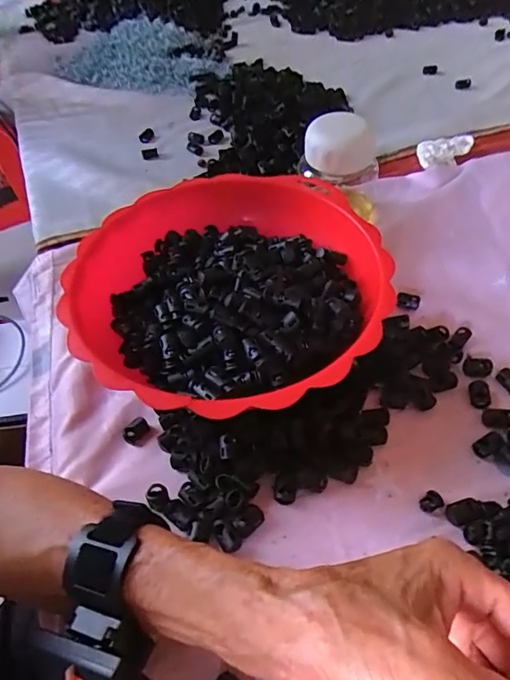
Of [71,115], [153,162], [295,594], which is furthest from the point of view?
[71,115]

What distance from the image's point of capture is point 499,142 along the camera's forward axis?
583 millimetres

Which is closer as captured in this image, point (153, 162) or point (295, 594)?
point (295, 594)

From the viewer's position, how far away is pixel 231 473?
32.6cm

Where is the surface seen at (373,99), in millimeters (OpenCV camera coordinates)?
(163, -333, 672)

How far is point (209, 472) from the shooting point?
328 mm

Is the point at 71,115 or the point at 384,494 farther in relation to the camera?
the point at 71,115

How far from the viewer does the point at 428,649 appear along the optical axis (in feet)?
0.561

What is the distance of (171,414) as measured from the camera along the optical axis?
36.4cm

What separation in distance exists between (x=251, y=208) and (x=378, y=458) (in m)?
0.241

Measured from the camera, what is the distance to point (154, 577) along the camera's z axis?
231 millimetres

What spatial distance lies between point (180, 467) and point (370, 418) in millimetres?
141

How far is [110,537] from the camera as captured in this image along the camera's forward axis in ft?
0.811

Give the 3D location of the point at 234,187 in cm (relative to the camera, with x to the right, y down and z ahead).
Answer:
(-1.8, -13.6, 43.3)

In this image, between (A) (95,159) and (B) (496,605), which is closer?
(B) (496,605)

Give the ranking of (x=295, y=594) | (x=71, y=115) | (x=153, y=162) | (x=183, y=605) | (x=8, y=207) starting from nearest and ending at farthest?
(x=295, y=594) → (x=183, y=605) → (x=153, y=162) → (x=71, y=115) → (x=8, y=207)

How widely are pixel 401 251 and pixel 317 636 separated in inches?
14.41

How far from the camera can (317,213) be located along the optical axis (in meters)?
0.420

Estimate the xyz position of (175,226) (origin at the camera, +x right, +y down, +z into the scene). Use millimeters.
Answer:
(-72, -102, 439)

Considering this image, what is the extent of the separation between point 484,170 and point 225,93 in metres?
0.358

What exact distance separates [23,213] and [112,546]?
792mm

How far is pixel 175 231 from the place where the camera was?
436 millimetres

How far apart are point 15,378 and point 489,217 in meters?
0.721
